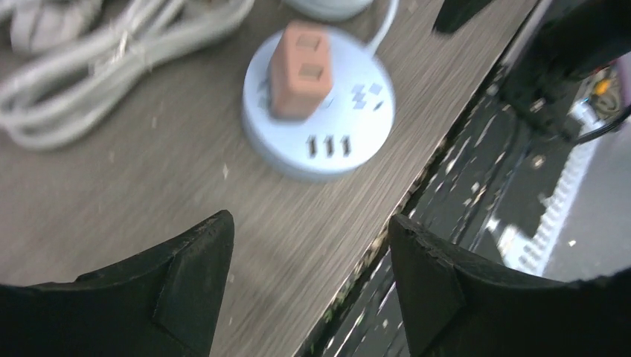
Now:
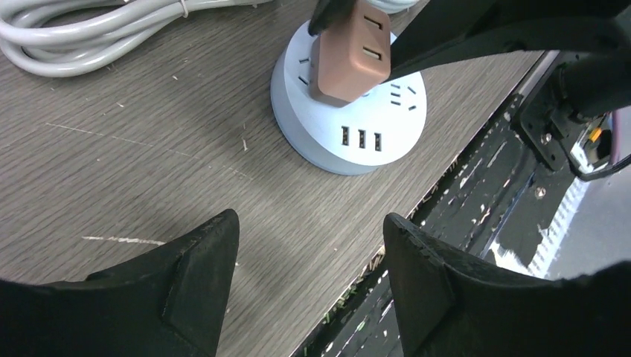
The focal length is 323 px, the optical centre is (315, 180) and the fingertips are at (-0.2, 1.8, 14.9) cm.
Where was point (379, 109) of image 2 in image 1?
[342, 116]
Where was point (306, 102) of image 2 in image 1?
[270, 124]
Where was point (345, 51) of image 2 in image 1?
[285, 78]
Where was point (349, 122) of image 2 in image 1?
[314, 134]
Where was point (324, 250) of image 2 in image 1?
[314, 253]
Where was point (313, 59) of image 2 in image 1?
[269, 83]
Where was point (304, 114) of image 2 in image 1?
[271, 135]
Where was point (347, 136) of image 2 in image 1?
[314, 149]
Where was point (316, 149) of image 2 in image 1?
[289, 164]
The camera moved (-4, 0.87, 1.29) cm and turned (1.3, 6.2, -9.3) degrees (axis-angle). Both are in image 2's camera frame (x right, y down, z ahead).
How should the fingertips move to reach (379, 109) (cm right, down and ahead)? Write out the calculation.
Same point in image 1: (342, 116)
Lens distortion: small
Corrected for the turn = (342, 116) rotated by (-1.3, -6.2, 9.3) degrees = (316, 126)
Parallax in x = 316 - 379 = -63 px
Pixels from centre = 316 - 315 = 1 px
Depth = (focal length × move right - pixels from centre × move ahead) / parallax = (323 × (-4) - 1 × 1.29) / (-63) = (-1292 - 1.29) / (-63) = -1293.29 / (-63) = 20.5 cm
Right of the camera = (x - centre x) × depth / focal length = (379 - 315) × 20.5 / 323 = 4.1 cm
Down from the camera = (y - centre y) × depth / focal length = (109 - 180) × 20.5 / 323 = -4.5 cm
From the fingertips = (right, down, depth) - fingertips = (4.1, -4.5, 20.5) - (-0.2, 1.8, 14.9) = (4.3, -6.3, 5.6) cm
Would the fingertips close on that exact spot? no
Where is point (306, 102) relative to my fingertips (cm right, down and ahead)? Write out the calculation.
Same point in image 1: (270, 124)
Lens distortion: small
Corrected for the turn = (270, 124) rotated by (-1.3, -6.2, 9.3) degrees = (243, 121)
Parallax in x = 243 - 306 = -63 px
Pixels from centre = 243 - 315 = -72 px
Depth = (focal length × move right - pixels from centre × move ahead) / parallax = (323 × (-4) - (-72) × 1.29) / (-63) = (-1292 - (-92.88)) / (-63) = -1199.12 / (-63) = 19.0 cm
Right of the camera = (x - centre x) × depth / focal length = (306 - 315) × 19.0 / 323 = -0.5 cm
Down from the camera = (y - centre y) × depth / focal length = (102 - 180) × 19.0 / 323 = -4.6 cm
From the fingertips = (right, down, depth) - fingertips = (-0.5, -4.6, 19.0) - (-0.2, 1.8, 14.9) = (-0.3, -6.4, 4.1) cm
Would the fingertips close on that exact spot? no
